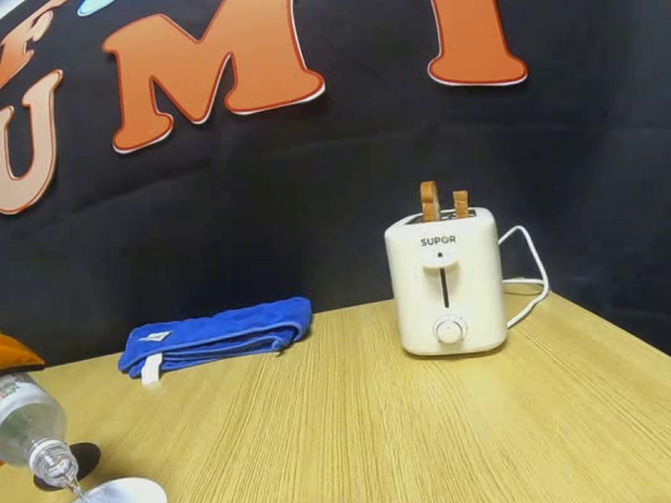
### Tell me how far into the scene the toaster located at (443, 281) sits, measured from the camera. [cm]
39.5 cm

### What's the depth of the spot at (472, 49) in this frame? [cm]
53.9 cm

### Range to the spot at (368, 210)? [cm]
63.8 cm

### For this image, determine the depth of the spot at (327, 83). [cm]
58.0 cm

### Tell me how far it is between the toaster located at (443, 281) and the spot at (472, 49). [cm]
44.5 cm

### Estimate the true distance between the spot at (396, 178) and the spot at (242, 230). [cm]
26.4 cm

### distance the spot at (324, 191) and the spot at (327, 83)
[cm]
20.0 cm

